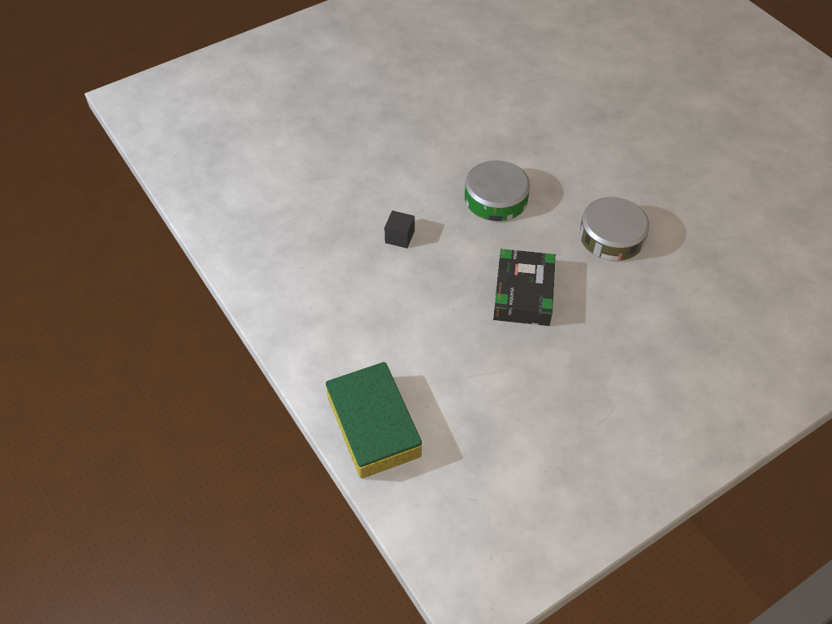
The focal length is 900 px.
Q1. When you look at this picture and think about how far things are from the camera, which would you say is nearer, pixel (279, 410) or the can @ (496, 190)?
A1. The can @ (496, 190).

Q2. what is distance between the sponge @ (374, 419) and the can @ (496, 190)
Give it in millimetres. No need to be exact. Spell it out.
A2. Three hundred seventy millimetres.

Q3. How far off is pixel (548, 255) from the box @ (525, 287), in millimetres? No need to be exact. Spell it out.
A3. Fifty-nine millimetres.

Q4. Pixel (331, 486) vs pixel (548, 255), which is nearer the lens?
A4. Pixel (548, 255).

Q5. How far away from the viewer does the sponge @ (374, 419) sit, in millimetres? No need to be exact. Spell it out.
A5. Nine hundred seventy-two millimetres.

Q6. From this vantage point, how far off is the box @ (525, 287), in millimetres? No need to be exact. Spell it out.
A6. One thousand eighty-five millimetres.

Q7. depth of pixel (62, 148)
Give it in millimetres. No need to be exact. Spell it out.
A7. Two thousand four hundred ten millimetres.

